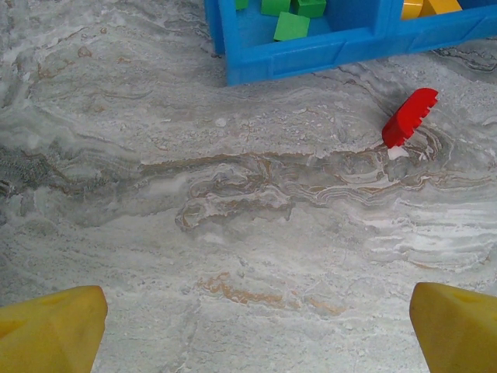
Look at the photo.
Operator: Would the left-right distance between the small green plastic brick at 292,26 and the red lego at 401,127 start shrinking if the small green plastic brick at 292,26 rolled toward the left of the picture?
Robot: no
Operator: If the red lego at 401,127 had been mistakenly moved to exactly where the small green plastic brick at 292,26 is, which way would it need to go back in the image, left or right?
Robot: right
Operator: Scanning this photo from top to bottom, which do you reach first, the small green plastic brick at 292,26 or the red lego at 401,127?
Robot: the small green plastic brick
